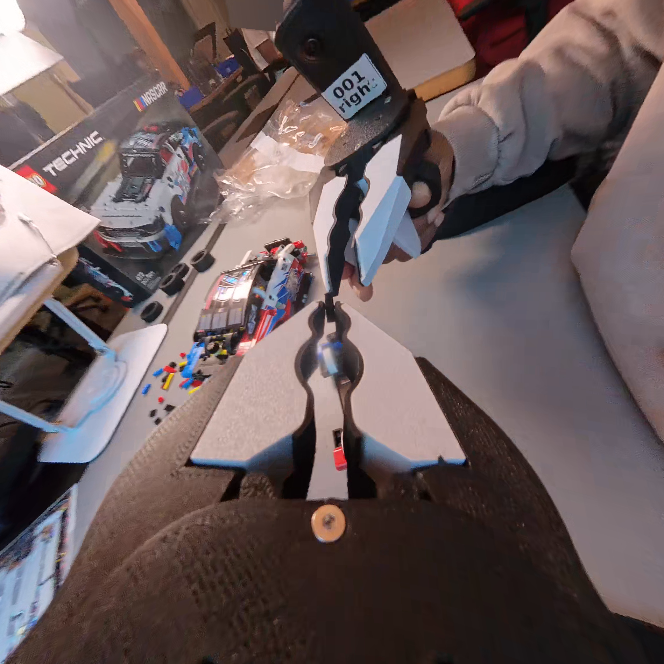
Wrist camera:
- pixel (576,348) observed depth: 0.208 meters.
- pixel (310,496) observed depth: 0.227 meters.
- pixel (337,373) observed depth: 0.282 meters.
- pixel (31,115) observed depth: 0.449 meters.
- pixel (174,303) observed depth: 0.527 meters.
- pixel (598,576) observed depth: 0.145 meters.
